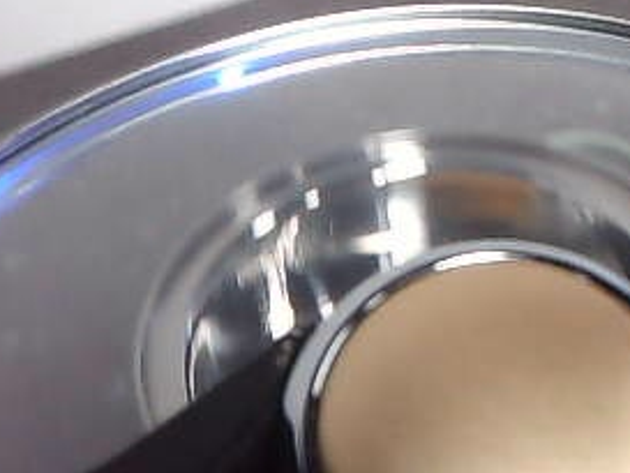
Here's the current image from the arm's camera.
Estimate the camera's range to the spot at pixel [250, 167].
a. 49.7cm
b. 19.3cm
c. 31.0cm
b
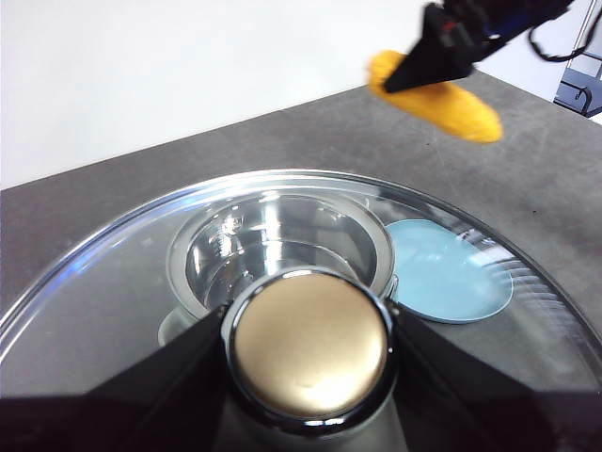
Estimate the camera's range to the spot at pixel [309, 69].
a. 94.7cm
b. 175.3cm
a
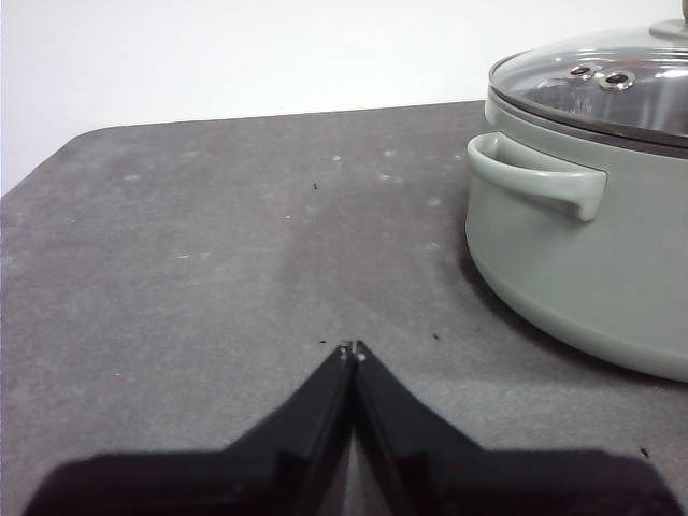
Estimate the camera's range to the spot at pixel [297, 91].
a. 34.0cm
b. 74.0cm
b
